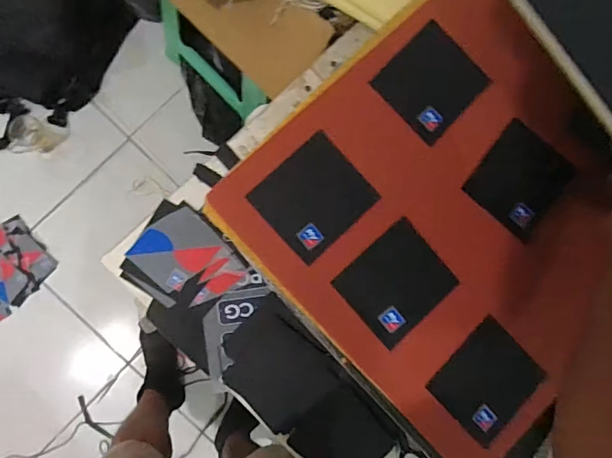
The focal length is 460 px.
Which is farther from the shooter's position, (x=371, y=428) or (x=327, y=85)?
(x=371, y=428)

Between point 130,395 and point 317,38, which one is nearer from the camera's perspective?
point 317,38

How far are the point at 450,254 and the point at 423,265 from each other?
3.3cm

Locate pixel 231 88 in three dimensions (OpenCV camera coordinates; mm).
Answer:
(-168, -316, 1066)

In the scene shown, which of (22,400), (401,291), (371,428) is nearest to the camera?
(401,291)

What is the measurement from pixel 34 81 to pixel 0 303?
54.4cm

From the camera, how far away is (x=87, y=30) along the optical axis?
1.183m

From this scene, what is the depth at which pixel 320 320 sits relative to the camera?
1.473 ft

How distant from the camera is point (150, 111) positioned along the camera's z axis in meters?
1.184

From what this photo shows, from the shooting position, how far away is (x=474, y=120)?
472mm

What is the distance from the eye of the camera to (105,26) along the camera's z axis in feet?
3.917

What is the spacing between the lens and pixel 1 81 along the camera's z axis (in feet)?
3.721

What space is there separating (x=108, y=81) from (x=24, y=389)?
2.582ft

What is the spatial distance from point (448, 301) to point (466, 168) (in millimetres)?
137

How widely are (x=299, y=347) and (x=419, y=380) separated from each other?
0.580ft

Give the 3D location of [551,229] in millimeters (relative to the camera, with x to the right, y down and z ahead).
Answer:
(227, 1, 429)

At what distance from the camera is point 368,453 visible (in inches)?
22.34

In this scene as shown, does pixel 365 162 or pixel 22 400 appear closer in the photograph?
pixel 365 162

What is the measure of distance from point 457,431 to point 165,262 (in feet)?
1.230

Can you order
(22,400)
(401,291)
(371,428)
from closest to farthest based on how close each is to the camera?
1. (401,291)
2. (371,428)
3. (22,400)

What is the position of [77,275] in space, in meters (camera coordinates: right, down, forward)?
(-0.574, 0.119, 1.158)

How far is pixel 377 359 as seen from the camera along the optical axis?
445mm

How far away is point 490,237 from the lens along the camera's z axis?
46.9 cm
